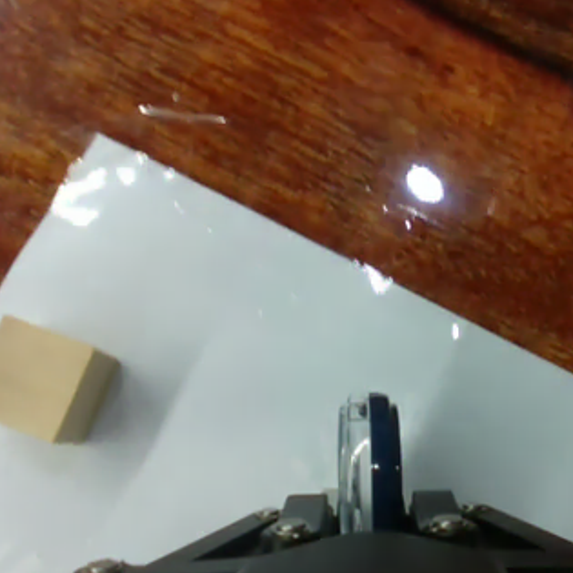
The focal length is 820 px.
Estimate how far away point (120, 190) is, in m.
0.291
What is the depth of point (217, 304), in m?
0.284
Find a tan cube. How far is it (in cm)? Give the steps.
Pixel: (44, 373)
Opposite edges: (22, 430), (59, 335)
Size in pixels = √((59 − 22)² + (430 − 335)²) = 102 px
True size ≈ 2.9 cm
Distance = focal length × true size ÷ size in pixels = 820 × 2.9 ÷ 102 = 23.3 cm
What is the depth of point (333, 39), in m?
0.308
